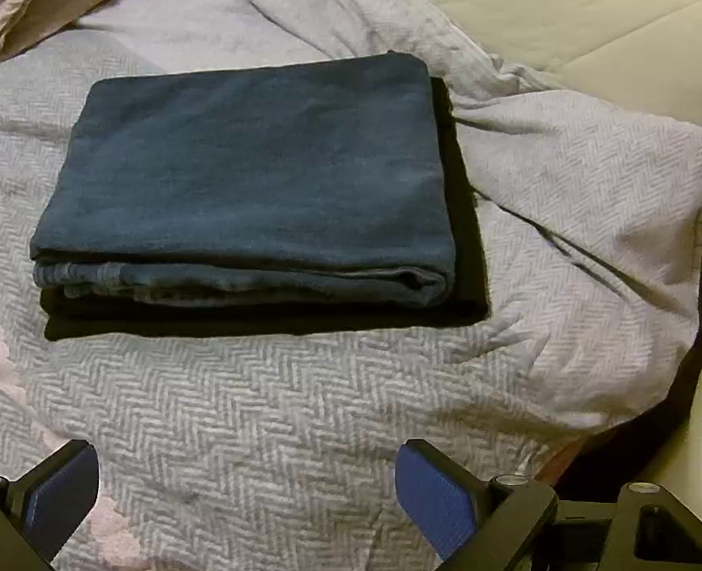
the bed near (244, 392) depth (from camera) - 38.0 cm
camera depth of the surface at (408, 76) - 52.7 cm
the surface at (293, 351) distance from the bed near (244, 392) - 4.4 cm
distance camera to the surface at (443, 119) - 52.3 cm
